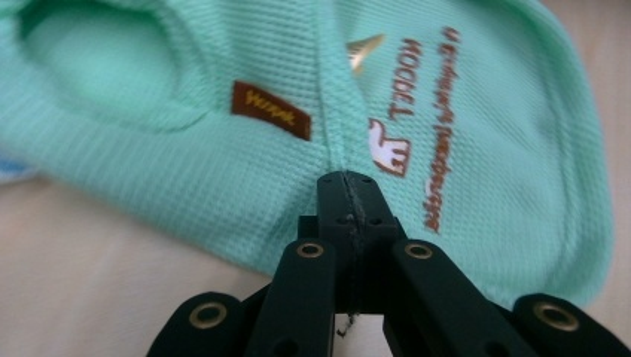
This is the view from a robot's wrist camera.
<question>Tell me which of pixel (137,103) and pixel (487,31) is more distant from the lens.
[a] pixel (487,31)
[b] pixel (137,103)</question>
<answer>[a] pixel (487,31)</answer>
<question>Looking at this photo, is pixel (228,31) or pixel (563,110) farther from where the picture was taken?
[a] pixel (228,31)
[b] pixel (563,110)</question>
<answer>[b] pixel (563,110)</answer>
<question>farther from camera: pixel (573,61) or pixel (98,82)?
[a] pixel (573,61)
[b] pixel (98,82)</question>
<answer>[a] pixel (573,61)</answer>
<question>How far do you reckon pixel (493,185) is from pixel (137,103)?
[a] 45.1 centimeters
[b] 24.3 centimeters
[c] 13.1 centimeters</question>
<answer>[c] 13.1 centimeters</answer>
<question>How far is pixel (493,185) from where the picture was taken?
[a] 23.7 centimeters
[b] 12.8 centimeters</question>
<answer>[b] 12.8 centimeters</answer>
